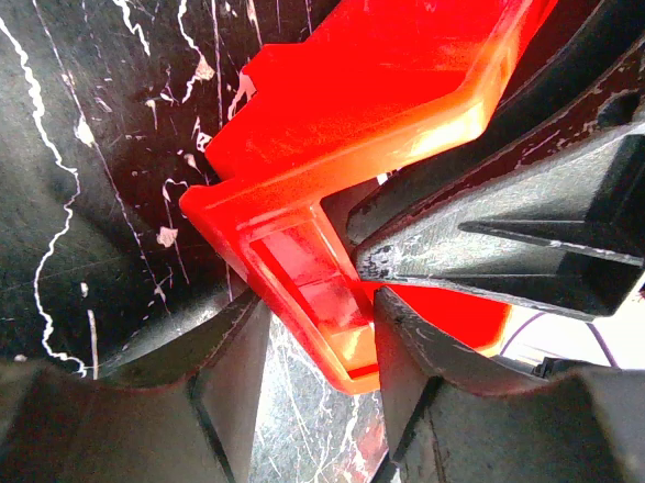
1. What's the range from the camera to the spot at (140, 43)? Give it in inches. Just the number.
4
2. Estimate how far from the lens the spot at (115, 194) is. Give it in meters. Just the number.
0.11
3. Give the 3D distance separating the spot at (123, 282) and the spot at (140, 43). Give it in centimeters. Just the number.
6
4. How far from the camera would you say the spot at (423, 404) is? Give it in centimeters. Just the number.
8
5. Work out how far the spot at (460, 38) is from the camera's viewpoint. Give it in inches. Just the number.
5
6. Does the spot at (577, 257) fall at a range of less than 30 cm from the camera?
Yes.
